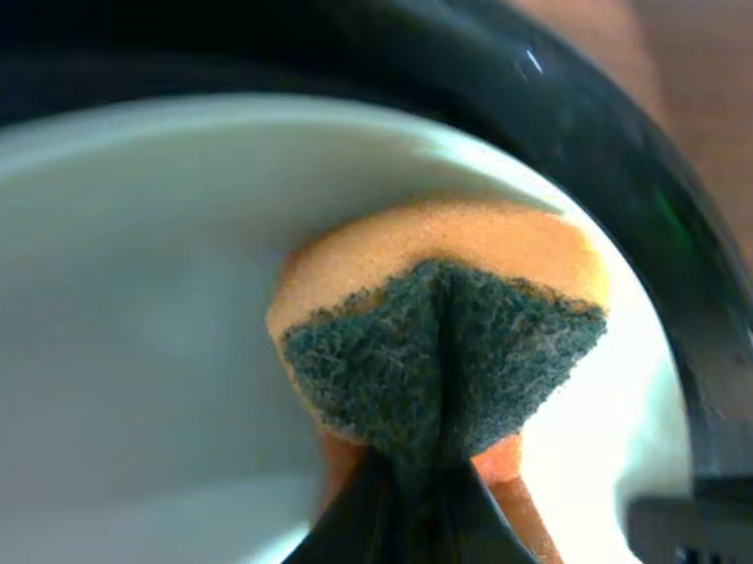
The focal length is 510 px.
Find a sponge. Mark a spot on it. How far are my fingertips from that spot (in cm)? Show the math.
Where the fingertips would meet: pixel (406, 462), depth ≈ 9.5 cm
Sponge: pixel (435, 318), depth ≈ 8.7 cm
Ahead = object depth - fingertip depth = 8.7 - 9.5 = -0.8 cm
Right of the fingertips ≈ 0.5 cm
Down from the fingertips ≈ -2.8 cm
Distance = sqrt(ahead^2 + right^2 + down^2) = sqrt((-0.8)^2 + 0.5^2 + (-2.8)^2) = 3.0 cm
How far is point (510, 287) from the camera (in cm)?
9.0
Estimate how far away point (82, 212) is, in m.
0.079
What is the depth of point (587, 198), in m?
0.136
